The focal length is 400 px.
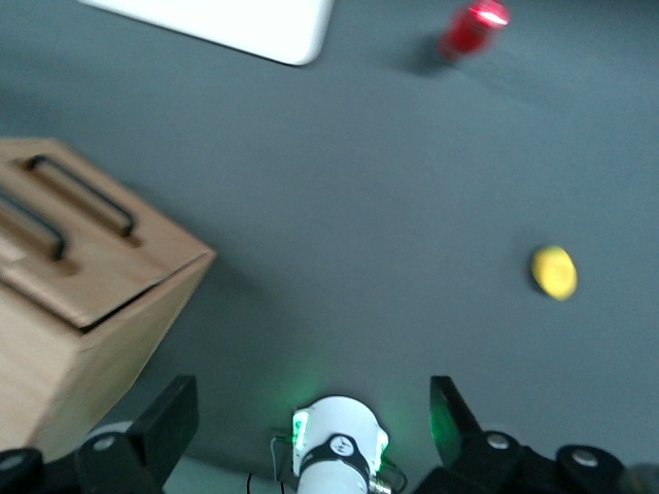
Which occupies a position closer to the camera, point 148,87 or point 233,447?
point 148,87

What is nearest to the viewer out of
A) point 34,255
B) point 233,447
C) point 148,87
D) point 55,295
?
point 55,295

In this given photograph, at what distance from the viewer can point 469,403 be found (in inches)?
29.16

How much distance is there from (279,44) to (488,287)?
51.3 centimetres

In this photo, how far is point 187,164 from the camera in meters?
0.65

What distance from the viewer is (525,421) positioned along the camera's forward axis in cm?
74.3

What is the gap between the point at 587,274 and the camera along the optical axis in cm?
65.1

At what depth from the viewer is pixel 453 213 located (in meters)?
0.64

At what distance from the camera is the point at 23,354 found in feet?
1.23

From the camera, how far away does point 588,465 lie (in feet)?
0.28

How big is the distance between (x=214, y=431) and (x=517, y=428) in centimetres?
59.9

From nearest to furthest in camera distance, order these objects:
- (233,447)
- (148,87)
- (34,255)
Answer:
(34,255) < (148,87) < (233,447)

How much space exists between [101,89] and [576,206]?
2.553 feet

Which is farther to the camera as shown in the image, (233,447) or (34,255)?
(233,447)

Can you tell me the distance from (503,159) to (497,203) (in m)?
0.07

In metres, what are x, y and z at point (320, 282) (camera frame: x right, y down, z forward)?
(-0.024, 0.061, 0.696)

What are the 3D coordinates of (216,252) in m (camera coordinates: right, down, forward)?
(-0.206, 0.009, 0.696)

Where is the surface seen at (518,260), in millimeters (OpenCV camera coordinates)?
(305, 22, 654)

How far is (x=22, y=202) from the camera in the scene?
1.471 ft

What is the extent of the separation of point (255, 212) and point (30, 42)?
43.8 cm

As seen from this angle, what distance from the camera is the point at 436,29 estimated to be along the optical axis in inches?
22.30

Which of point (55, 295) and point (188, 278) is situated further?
point (188, 278)

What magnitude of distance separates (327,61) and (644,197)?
52.9cm
